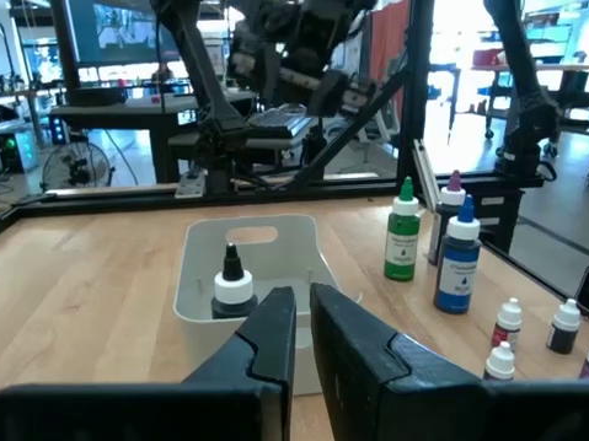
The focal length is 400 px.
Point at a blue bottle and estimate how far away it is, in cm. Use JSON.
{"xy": [460, 249], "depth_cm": 38.3}
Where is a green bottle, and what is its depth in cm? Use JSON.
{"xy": [402, 219], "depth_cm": 44.6}
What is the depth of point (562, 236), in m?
2.565
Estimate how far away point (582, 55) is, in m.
3.655
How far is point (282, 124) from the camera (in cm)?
103.6
